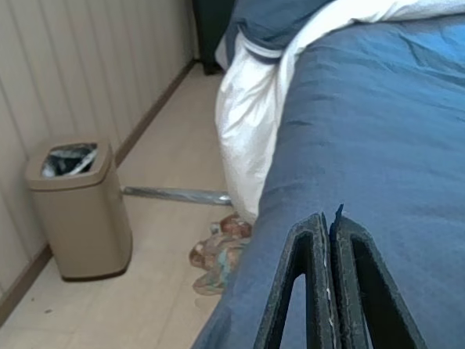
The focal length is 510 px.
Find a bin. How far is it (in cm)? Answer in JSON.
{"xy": [78, 198], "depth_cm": 105.5}
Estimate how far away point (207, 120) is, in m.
1.810
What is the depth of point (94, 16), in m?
1.377
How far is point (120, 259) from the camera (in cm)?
119.5
